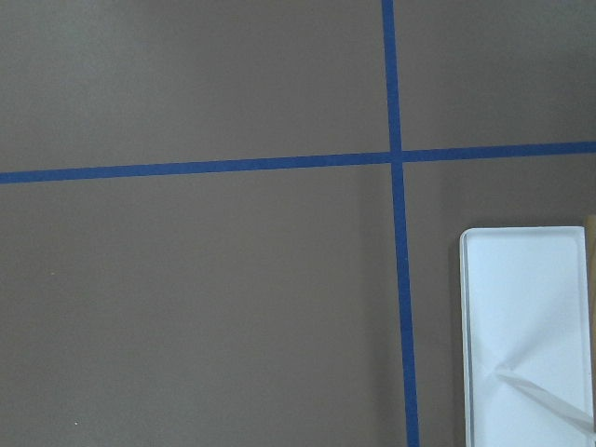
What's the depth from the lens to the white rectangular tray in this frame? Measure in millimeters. 359 millimetres
